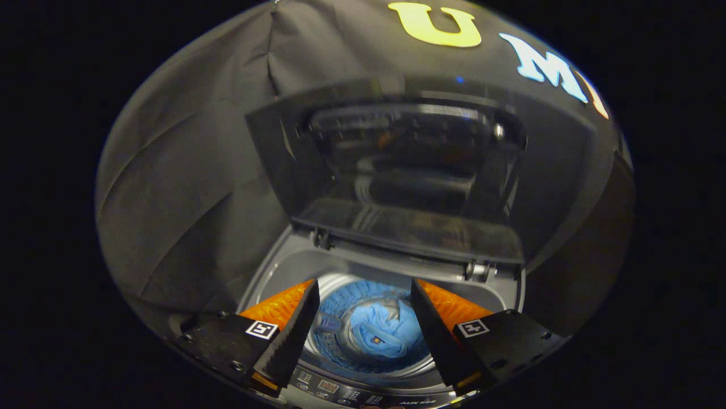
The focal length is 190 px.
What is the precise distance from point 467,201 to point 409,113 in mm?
126

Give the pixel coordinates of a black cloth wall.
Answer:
[186,170]

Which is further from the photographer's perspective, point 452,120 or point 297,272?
point 297,272

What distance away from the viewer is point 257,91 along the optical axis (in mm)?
421

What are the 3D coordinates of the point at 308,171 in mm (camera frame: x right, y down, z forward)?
(-75, -60, 223)

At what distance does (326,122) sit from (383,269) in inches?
8.40

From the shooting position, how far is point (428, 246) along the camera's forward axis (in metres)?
0.231

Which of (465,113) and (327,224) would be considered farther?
(327,224)

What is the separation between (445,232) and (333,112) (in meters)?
0.210

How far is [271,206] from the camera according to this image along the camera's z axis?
66.8 cm

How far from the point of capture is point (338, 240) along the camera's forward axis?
0.929 ft

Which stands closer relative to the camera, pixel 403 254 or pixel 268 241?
pixel 403 254

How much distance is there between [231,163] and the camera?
1.580 feet

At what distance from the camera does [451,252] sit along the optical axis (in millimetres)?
218

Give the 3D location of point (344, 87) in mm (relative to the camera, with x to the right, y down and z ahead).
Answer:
(-20, -122, 124)

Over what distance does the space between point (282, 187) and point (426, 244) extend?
0.740ft

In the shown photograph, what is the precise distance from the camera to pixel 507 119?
0.322ft

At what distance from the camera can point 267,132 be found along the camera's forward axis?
181 mm
